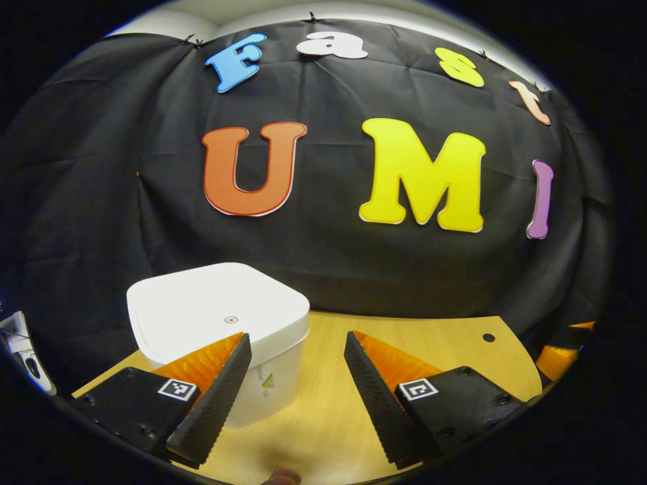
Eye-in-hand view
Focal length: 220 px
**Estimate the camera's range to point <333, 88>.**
435 mm.

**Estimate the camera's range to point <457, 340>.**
479 mm.

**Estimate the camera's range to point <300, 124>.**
466 mm.

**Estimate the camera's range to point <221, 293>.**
232 mm.

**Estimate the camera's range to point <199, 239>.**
546 mm.

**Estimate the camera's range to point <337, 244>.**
511 mm.

